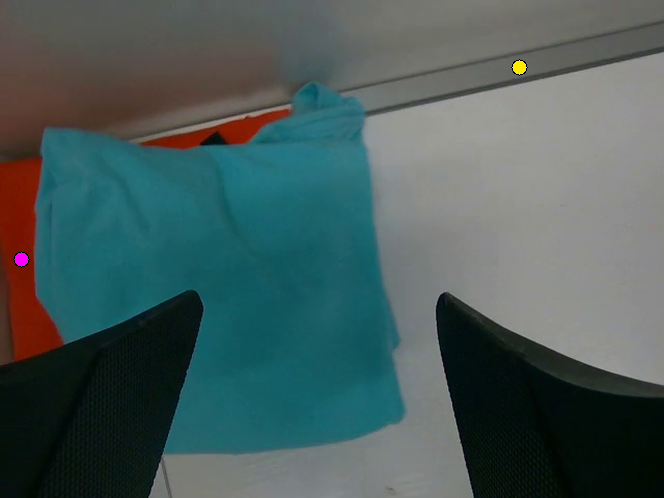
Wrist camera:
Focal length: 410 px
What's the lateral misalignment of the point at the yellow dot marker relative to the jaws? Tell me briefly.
0.156 m to the right or so.
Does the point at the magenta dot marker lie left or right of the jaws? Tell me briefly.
Should be left.
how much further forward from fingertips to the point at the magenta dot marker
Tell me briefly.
0.089 m from the fingertips.
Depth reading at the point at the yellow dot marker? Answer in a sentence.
That's 0.327 m.
